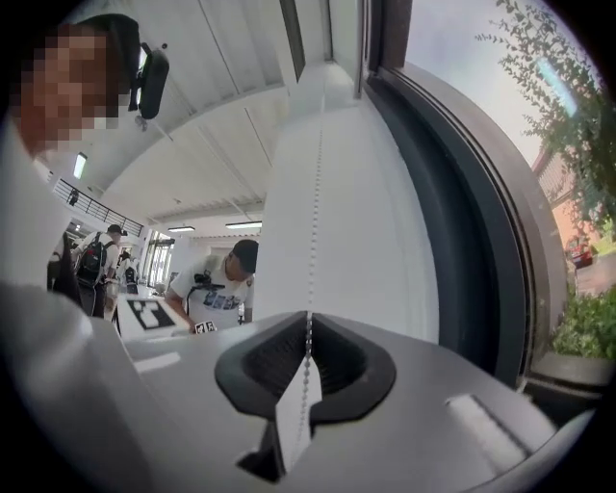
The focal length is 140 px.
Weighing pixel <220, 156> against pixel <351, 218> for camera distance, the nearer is pixel <351, 218>.
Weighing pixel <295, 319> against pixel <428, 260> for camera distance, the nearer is pixel <295, 319>.
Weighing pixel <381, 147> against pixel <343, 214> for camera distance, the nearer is pixel <343, 214>.
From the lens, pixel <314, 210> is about 196 mm away.
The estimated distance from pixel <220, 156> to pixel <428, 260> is 2464 mm.
